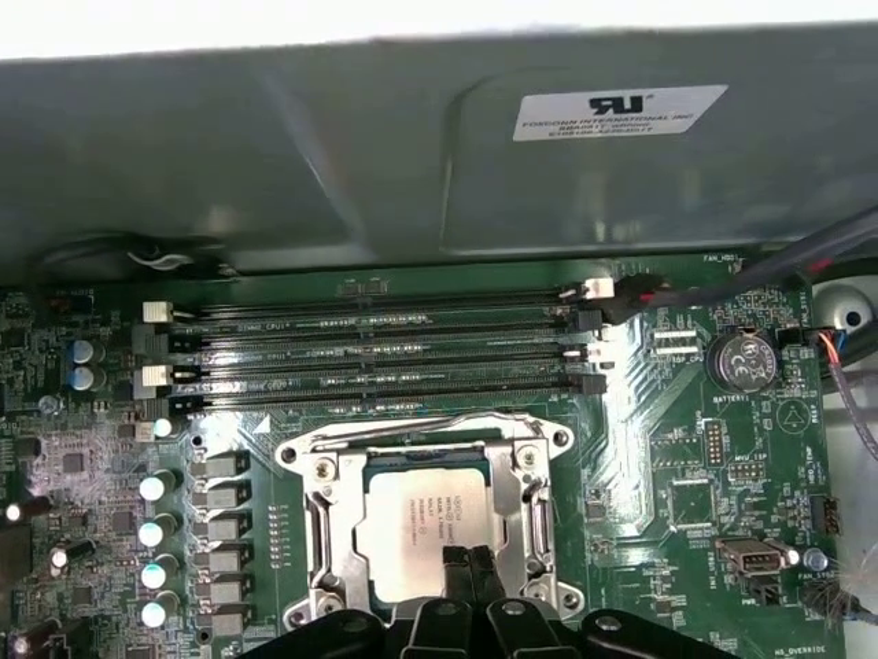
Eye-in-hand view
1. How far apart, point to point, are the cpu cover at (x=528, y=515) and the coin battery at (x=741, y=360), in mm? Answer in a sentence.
distance from the cpu cover at (x=528, y=515) to the coin battery at (x=741, y=360) is roughly 91 mm
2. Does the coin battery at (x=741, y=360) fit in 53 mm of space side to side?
Yes
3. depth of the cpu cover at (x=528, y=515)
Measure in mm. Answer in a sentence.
The camera sees the cpu cover at (x=528, y=515) at a depth of 181 mm.
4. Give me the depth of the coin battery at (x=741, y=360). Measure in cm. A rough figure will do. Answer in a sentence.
The coin battery at (x=741, y=360) sits 19 cm from the camera.
